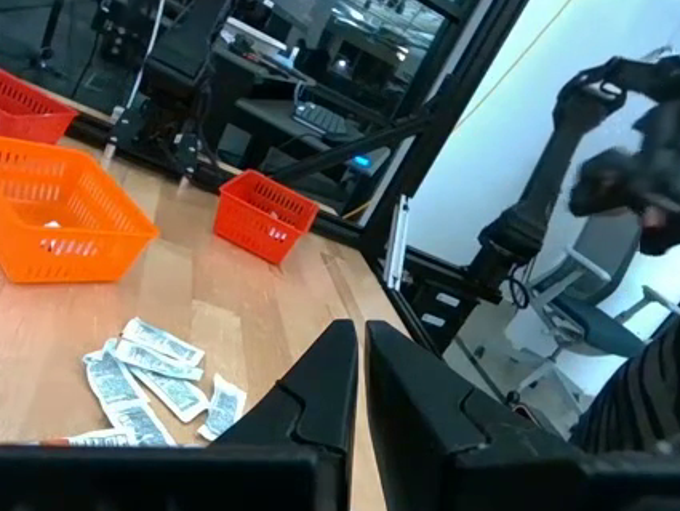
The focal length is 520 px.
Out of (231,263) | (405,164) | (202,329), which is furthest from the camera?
(405,164)

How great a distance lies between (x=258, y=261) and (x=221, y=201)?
8.6cm

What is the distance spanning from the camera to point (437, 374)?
80 mm

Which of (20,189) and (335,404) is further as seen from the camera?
(20,189)

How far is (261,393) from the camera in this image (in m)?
0.403

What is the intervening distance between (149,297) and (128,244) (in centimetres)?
5.9

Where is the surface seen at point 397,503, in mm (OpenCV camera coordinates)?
(9, 38, 80)

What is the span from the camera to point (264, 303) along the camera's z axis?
21.35 inches

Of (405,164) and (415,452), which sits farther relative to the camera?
(405,164)

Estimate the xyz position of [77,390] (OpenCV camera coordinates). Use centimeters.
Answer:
(-16.4, 8.4, 31.0)

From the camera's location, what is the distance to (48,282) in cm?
38.5

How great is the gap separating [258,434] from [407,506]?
0.096ft

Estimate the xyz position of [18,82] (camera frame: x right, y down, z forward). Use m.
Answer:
(-0.389, -0.209, 0.591)

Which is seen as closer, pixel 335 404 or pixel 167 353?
pixel 335 404

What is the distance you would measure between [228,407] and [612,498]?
1.167ft

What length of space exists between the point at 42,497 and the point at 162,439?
30.2cm

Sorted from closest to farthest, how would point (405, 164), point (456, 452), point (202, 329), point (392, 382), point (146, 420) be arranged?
point (456, 452)
point (392, 382)
point (146, 420)
point (202, 329)
point (405, 164)

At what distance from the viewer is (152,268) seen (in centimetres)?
49.0

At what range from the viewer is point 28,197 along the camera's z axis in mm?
449

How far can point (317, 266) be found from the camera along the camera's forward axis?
2.352 ft

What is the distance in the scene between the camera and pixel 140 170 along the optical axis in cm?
69.8

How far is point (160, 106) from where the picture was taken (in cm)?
66.5

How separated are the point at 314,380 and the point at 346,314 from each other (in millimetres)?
548
